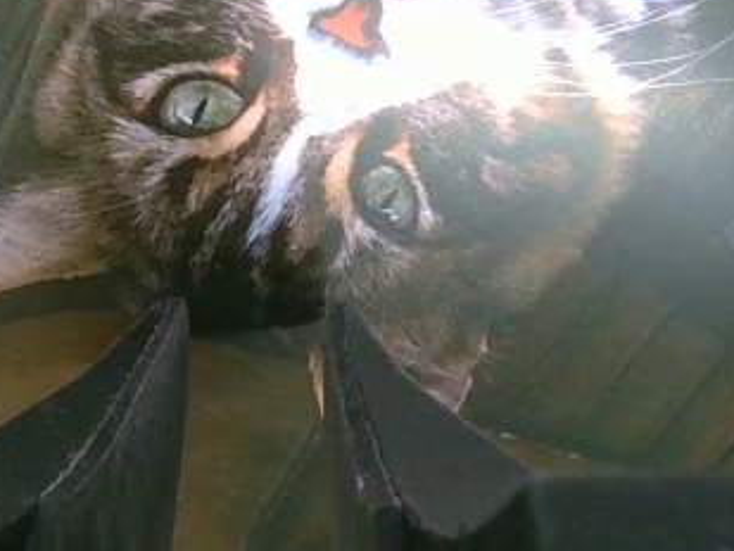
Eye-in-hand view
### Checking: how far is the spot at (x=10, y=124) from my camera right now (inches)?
~4.9 in.

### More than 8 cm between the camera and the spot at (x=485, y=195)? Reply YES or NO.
YES.

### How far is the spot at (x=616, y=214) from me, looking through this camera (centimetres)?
~16.1 cm.

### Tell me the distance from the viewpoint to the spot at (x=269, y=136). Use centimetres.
~13.6 cm.

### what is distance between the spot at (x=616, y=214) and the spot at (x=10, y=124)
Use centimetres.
~9.9 cm.

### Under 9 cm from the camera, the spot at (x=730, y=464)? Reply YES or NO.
NO.

